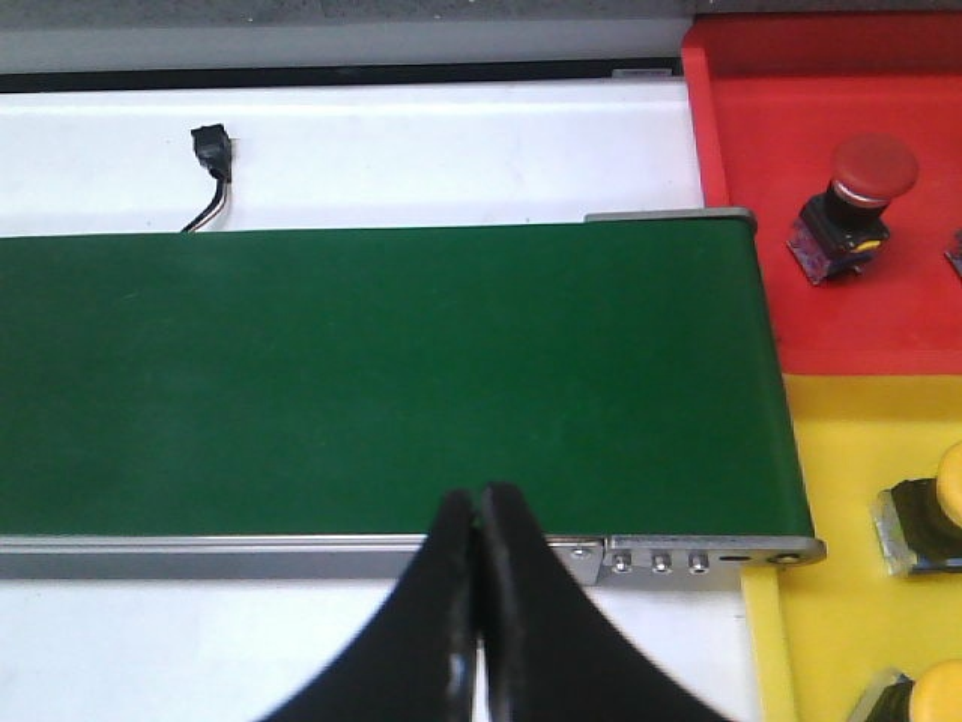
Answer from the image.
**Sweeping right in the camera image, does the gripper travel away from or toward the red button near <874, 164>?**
toward

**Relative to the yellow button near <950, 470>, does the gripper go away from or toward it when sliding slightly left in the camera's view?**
away from

